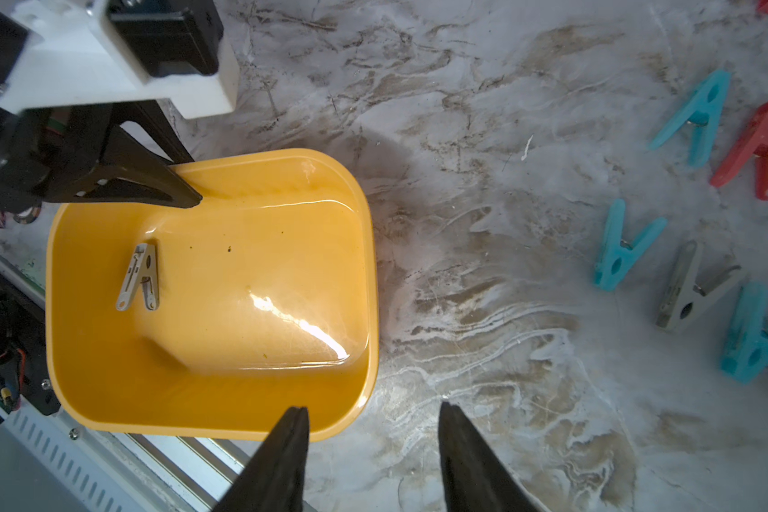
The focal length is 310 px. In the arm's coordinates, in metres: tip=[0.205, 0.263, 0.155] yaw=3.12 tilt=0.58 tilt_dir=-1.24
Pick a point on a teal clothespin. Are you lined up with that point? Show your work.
Teal clothespin: at (621, 254)
Going straight down, the gripper lands at: (418, 335)
Offset right in the picture ≈ 0.131 m
Offset up in the picture ≈ 0.056 m
Picture right, in the arm's axes = (cos(yaw), sin(yaw)) = (cos(3.12), sin(3.12)) = (-1.000, 0.022)
Picture up, in the arm's axes = (-sin(yaw), cos(yaw)) = (-0.022, -1.000)
Move = offset right × picture right + offset up × picture up = 0.131 × (-1.000, 0.022) + 0.056 × (-0.022, -1.000) = (-0.132, -0.053) m
New position = tip + move = (0.205, 0.263) + (-0.132, -0.053) = (0.073, 0.210) m
Distance to move = √((-0.132)² + (-0.053)²) = 0.142 m
Lined up (within 0.02 m)? 0.142 ≥ 0.02, so no
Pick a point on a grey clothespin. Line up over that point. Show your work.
Grey clothespin: at (687, 301)
Going straight down, the gripper lands at: (418, 335)
Offset right in the picture ≈ 0.165 m
Offset up in the picture ≈ 0.029 m
Picture right, in the arm's axes = (cos(yaw), sin(yaw)) = (cos(3.12), sin(3.12)) = (-1.000, 0.022)
Picture up, in the arm's axes = (-sin(yaw), cos(yaw)) = (-0.022, -1.000)
Move = offset right × picture right + offset up × picture up = 0.165 × (-1.000, 0.022) + 0.029 × (-0.022, -1.000) = (-0.166, -0.025) m
New position = tip + move = (0.205, 0.263) + (-0.166, -0.025) = (0.039, 0.238) m
Distance to move = √((-0.166)² + (-0.025)²) = 0.168 m
Lined up before moving (within 0.02 m)? 0.168 ≥ 0.02, so no
